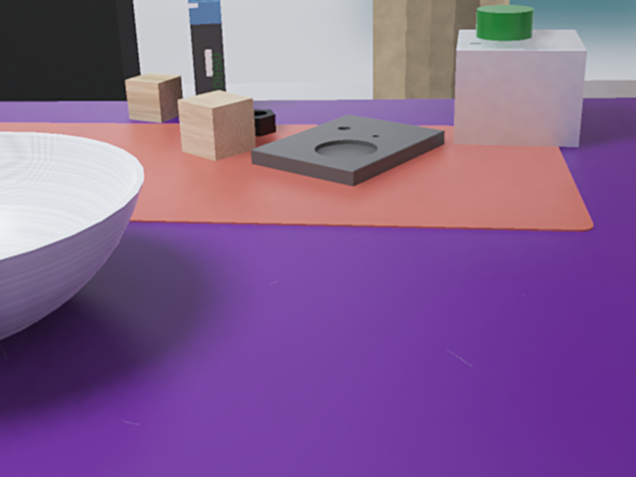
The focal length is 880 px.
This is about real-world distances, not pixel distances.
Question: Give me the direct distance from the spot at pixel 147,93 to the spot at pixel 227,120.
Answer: 12.6 cm

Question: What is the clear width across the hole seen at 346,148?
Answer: 4.1 cm

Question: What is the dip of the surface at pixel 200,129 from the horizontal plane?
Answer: 90 deg

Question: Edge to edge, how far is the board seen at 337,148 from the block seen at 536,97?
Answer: 0.6 cm

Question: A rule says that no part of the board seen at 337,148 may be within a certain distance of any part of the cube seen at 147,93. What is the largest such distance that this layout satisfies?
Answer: 13.2 cm

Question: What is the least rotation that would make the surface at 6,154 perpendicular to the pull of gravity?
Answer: 69 deg

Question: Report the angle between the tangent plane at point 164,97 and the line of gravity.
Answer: 0 deg

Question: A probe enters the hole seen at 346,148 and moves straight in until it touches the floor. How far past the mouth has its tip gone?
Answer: 0.3 cm

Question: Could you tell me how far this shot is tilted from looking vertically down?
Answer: 68 deg

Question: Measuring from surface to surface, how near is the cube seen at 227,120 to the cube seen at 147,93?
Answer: 7.7 cm

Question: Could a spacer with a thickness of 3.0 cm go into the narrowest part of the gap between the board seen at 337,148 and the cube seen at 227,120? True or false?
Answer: False

